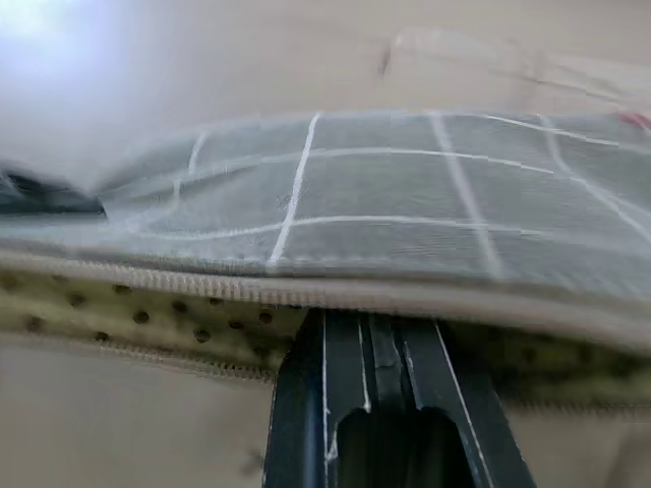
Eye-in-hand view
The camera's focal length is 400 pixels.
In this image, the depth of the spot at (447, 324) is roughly 6.4 centimetres.
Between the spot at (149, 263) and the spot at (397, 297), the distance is 4.6 centimetres.
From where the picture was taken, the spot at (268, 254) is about 7.0 centimetres away.
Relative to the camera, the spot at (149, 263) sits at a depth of 7.5 centimetres.
